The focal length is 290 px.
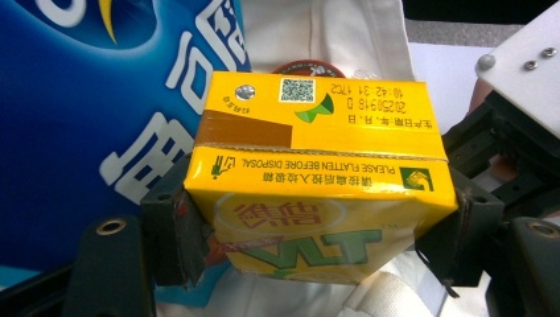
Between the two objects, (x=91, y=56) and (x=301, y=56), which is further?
(x=301, y=56)

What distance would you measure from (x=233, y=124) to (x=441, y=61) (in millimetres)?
303

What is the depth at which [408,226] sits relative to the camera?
0.264 feet

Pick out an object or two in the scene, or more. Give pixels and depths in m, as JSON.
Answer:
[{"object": "yellow VLT drink carton", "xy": [317, 192], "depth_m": 0.070}]

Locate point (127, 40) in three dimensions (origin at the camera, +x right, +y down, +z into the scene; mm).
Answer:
(-49, -38, 91)

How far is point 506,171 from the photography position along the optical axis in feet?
0.586

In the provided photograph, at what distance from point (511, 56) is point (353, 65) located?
116 mm

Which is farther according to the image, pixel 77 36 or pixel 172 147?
pixel 172 147

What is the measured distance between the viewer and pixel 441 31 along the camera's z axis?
104.3 centimetres

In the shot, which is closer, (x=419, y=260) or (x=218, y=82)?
(x=218, y=82)

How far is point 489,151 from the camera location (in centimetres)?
16.9

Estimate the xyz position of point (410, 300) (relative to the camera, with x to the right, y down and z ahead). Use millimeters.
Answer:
(55, 60, 121)

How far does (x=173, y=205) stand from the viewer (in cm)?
6.6

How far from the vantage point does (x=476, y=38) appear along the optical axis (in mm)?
1008

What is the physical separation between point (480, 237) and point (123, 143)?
10.3 centimetres

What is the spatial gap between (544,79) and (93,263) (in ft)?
0.520

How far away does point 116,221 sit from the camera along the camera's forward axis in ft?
0.222

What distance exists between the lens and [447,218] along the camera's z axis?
74 millimetres
